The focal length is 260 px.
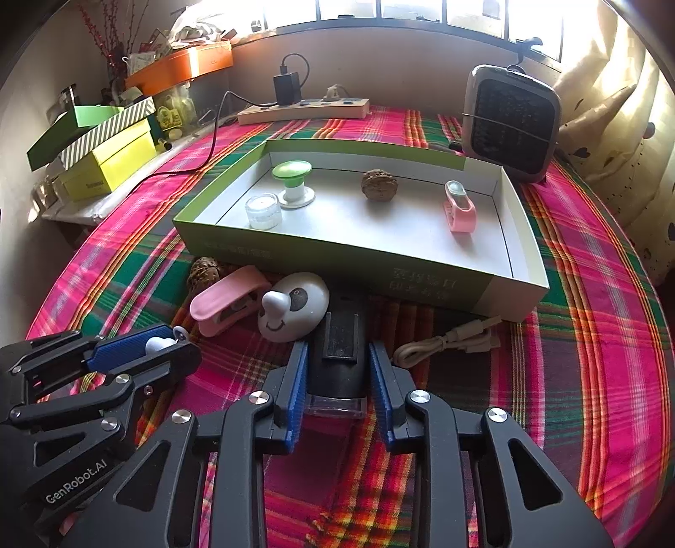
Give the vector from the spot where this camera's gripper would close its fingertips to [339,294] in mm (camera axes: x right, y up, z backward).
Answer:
(1, 31, -2)

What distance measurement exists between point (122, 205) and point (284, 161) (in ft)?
0.856

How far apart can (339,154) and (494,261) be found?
17.1 cm

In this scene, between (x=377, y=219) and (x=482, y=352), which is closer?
(x=482, y=352)

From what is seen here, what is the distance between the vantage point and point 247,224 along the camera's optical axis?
0.199m

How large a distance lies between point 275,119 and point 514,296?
48.2cm

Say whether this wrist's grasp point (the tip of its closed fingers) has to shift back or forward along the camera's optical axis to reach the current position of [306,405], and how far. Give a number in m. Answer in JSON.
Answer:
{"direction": "back", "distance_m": 0.029}

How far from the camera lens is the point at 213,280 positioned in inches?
5.29

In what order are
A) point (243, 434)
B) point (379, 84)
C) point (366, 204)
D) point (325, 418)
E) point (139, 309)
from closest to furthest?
point (243, 434), point (325, 418), point (139, 309), point (366, 204), point (379, 84)

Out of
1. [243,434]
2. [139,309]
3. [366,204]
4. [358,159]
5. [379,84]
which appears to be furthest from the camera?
[379,84]

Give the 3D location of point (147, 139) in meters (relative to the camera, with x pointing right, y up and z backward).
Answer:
(-0.384, 0.294, -0.366)

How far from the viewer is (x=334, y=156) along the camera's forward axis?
0.235 meters

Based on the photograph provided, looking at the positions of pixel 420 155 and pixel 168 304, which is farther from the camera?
pixel 420 155

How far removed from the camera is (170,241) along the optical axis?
20.2 cm

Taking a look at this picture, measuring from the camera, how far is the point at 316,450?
0.328 feet

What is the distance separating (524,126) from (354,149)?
0.197 m

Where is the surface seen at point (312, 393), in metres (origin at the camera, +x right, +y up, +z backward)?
(-0.009, -0.046, -0.102)

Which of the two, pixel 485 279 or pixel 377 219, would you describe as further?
pixel 377 219

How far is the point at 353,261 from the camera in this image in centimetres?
13.3

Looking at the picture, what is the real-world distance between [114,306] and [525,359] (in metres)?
0.299

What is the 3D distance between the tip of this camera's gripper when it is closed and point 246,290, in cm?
5.9

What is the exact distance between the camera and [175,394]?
117 mm

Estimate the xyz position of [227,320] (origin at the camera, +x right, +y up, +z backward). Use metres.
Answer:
(-0.060, -0.021, -0.136)

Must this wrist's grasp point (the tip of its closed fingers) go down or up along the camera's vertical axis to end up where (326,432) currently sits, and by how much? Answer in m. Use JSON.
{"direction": "down", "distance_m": 0.032}

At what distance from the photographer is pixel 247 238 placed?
0.470ft

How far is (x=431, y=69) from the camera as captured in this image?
0.379 metres

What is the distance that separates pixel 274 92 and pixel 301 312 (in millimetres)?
637
